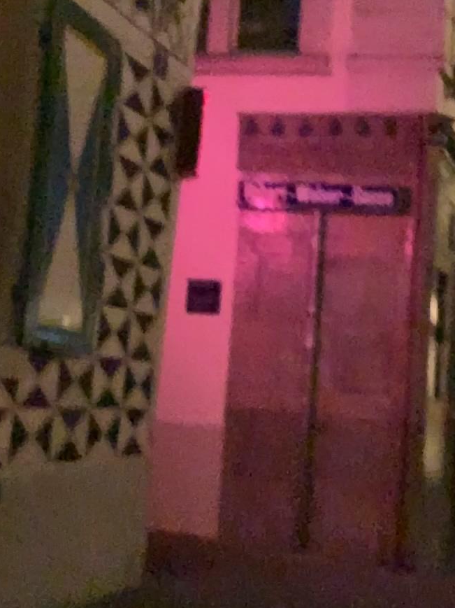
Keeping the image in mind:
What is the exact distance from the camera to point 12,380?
4.93 meters

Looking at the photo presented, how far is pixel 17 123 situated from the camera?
16.0ft

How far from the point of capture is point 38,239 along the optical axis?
4.89m

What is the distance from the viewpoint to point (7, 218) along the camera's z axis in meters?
4.84
